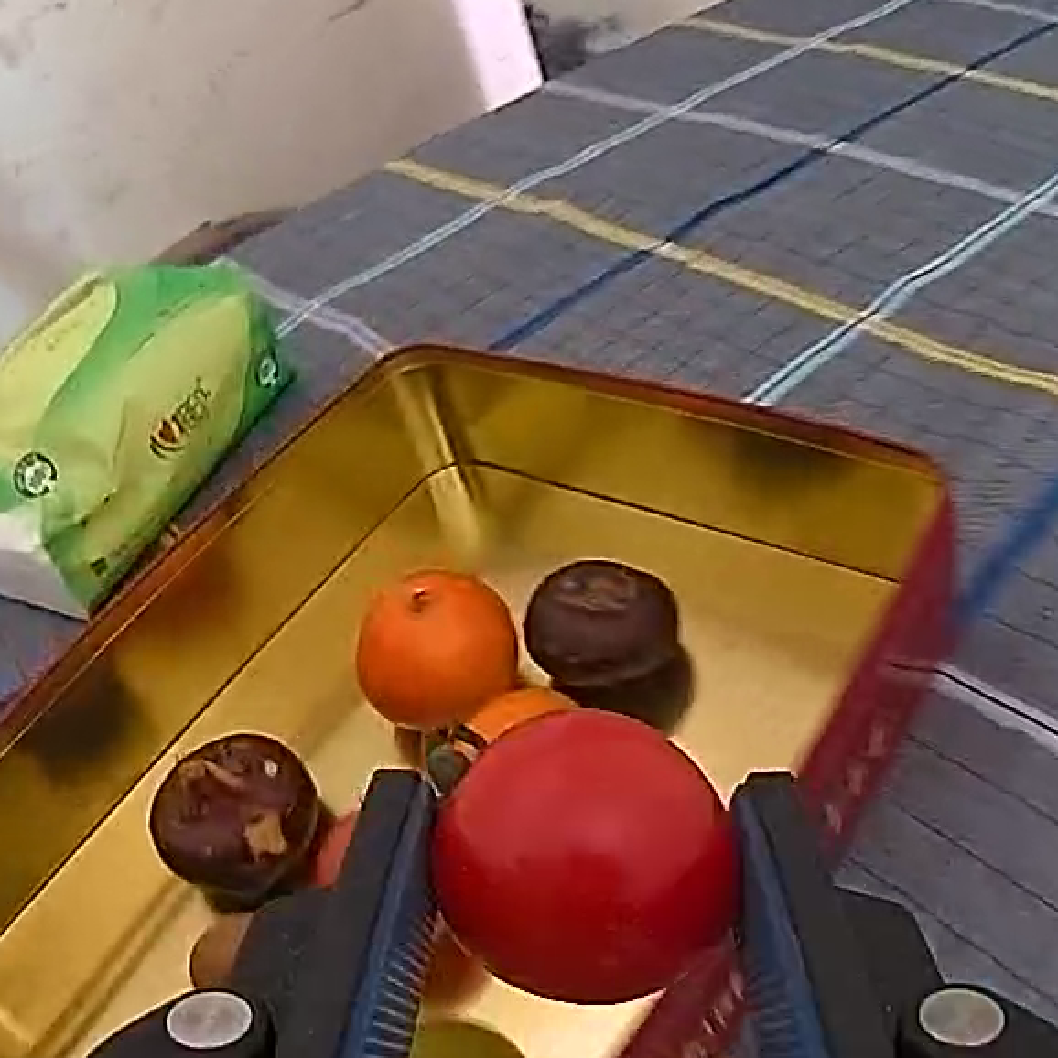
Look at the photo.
What's the range from the camera to the tray at (804, 540)?
A. 1.038 meters
B. 0.450 meters
C. 0.296 meters
D. 0.683 meters
Answer: C.
In this image, is the red tomato at (581, 846) narrower than 0.01 meters?
A. Yes
B. No
Answer: B.
For this image, determine the depth of the orange at (438, 648).
A. 0.266 meters
B. 0.541 meters
C. 0.131 meters
D. 0.064 meters
Answer: A.
